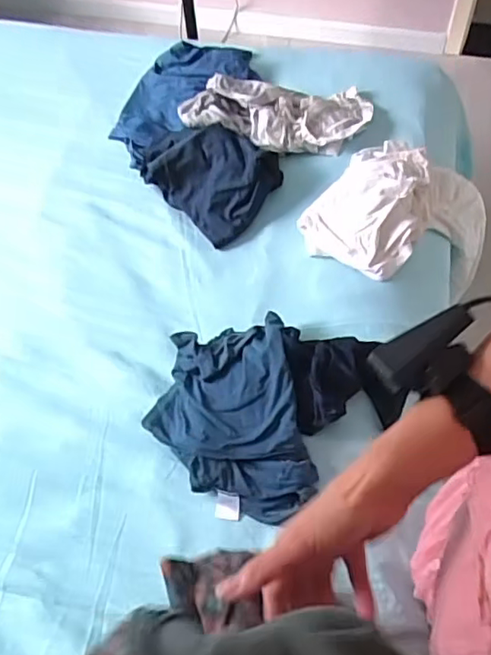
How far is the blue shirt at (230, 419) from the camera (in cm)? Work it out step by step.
Endpoints: (225, 330), (270, 525)
True size ≈ 26.0 cm
Size in the image = sqrt((270 - 225)^2 + (525 - 330)^2) = 200 px
Focal length ≈ 600 px
Distance = focal length * true size / size in the image = 600 * 26.0 / 200 = 78.0 cm
